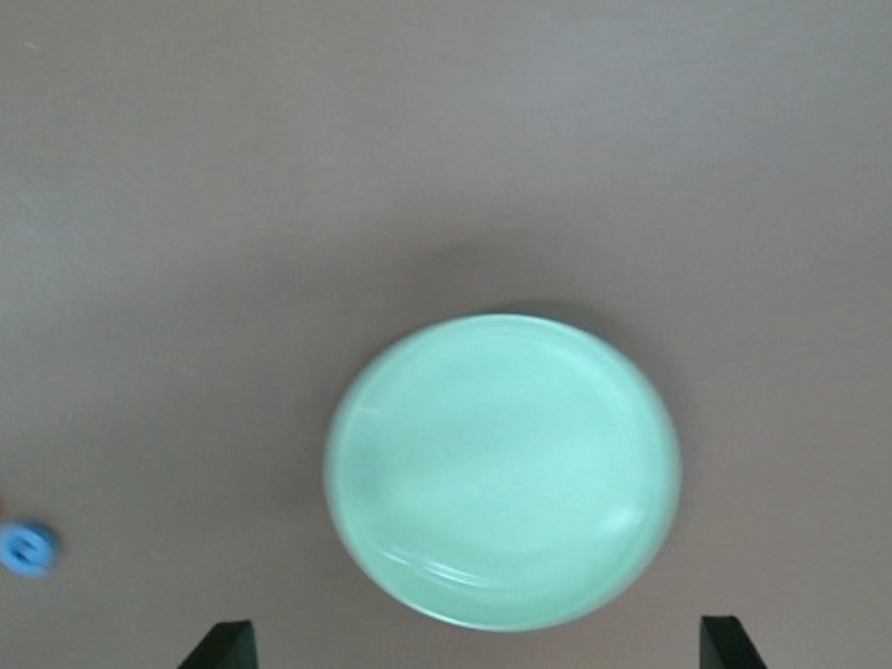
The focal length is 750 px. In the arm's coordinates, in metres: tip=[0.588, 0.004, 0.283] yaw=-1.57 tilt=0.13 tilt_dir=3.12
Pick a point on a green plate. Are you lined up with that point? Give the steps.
Green plate: at (507, 468)
Spot straight below the gripper: (505, 341)
Error right in the image ≈ 0.000 m
Error up in the image ≈ -0.080 m
Image right, in the arm's axes = (cos(yaw), sin(yaw)) = (cos(-1.57), sin(-1.57)) = (0.001, -1.000)
Image up, in the arm's axes = (-sin(yaw), cos(yaw)) = (1.000, 0.001)
Move = error right × image right + error up × image up = 0.000 × (0.001, -1.000) + (-0.080) × (1.000, 0.001) = (-0.080, 0.000) m
Goal = tip + move = (0.588, 0.004) + (-0.080, 0.000) = (0.508, 0.004) m
Length of the move = √((-0.080)² + 0.000²) = 0.080 m
Lined up (within 0.02 m)? 0.080 ≥ 0.02, so no
